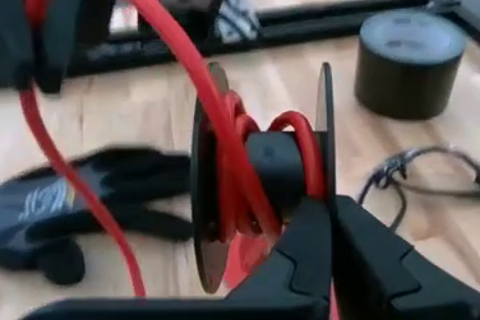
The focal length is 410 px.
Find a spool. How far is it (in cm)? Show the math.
Location: (411, 41)
Edge pixels: (357, 59), (456, 69)
Size in the image = √((456 − 357)² + (69 − 59)²) = 100 px
Real size ≈ 9.8 cm
Distance from the camera = focal length × real size ÷ size in the image = 410 × 9.8 ÷ 100 = 40.2 cm
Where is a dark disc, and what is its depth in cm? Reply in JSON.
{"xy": [210, 250], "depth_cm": 11.0}
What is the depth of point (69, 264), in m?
0.298
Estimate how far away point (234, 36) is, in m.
0.533
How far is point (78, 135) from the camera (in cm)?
42.7
